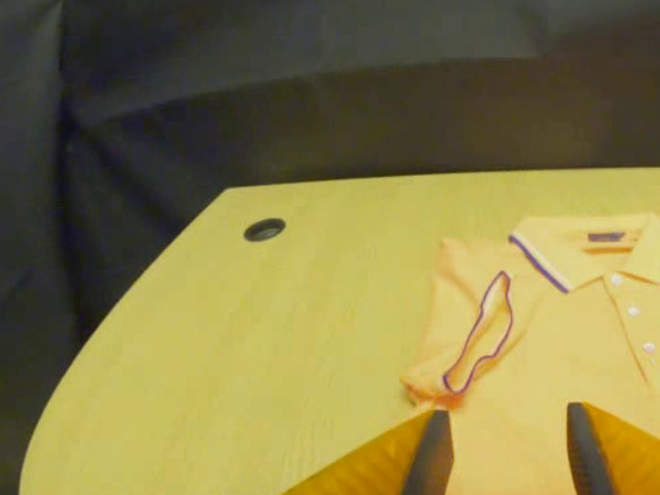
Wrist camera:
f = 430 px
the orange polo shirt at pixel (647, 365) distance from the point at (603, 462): 20.9 cm.
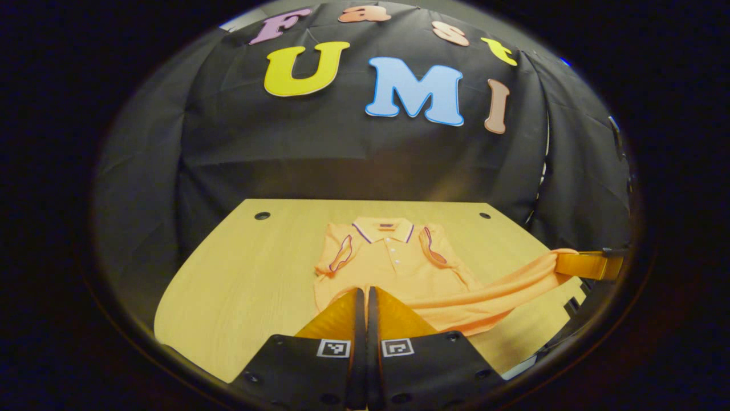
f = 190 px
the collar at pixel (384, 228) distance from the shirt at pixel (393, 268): 16.2 cm.
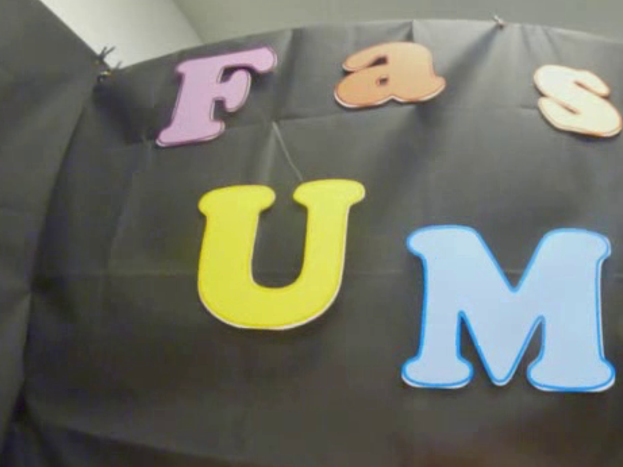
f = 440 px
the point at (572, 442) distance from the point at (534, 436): 4.9 cm.
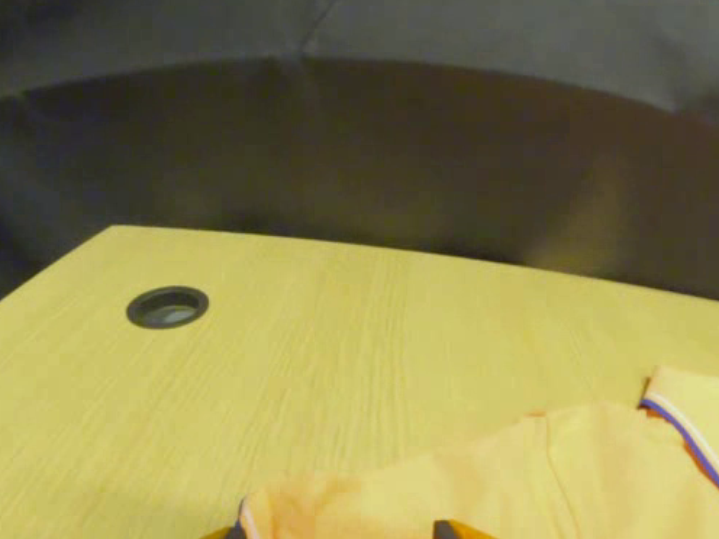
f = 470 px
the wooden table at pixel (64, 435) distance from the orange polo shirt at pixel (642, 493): 29.5 cm.
